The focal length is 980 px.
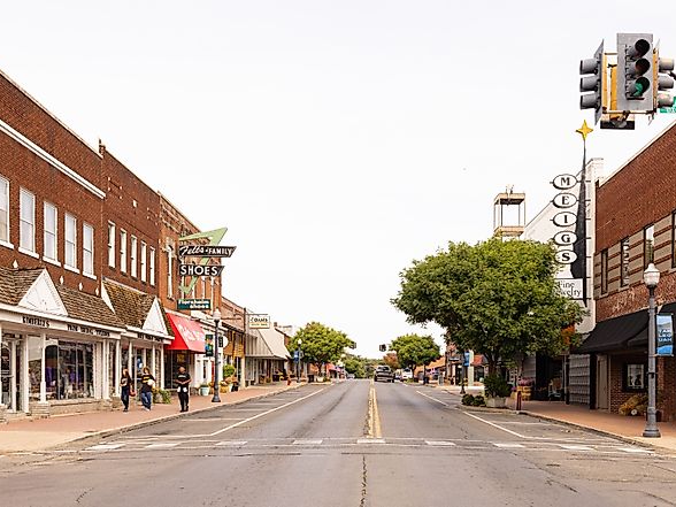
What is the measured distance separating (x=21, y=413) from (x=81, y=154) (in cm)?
1064

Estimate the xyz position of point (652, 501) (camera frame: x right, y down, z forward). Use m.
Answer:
(4.08, 3.22, 12.73)

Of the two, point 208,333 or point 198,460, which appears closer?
point 198,460

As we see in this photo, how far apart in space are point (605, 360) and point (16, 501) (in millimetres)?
32298

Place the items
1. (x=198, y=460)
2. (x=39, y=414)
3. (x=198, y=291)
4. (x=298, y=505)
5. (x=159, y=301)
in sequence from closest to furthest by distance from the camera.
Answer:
(x=298, y=505) → (x=198, y=460) → (x=39, y=414) → (x=159, y=301) → (x=198, y=291)

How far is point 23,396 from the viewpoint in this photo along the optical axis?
96.7 ft

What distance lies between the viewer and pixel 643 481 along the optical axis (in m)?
15.3

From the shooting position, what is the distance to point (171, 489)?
44.3ft

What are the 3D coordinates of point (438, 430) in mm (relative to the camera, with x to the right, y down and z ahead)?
(2792, 4912, 27255)

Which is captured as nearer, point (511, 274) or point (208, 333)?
point (511, 274)

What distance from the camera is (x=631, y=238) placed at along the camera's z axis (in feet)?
123

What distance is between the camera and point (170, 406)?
41.4 meters

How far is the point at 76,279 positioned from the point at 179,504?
24534mm

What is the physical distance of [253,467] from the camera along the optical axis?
1636 centimetres

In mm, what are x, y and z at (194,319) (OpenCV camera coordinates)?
(-8513, 3899, 58588)

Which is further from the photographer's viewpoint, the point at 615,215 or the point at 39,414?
the point at 615,215

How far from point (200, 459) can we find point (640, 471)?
25.5 feet

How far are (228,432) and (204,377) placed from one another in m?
36.3

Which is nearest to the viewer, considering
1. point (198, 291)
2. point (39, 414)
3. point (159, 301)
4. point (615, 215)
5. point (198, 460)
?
point (198, 460)

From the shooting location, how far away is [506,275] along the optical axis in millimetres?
40589

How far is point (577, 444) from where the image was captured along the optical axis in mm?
23444

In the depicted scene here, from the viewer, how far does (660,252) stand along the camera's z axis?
33735 mm

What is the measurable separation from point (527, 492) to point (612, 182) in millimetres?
29283
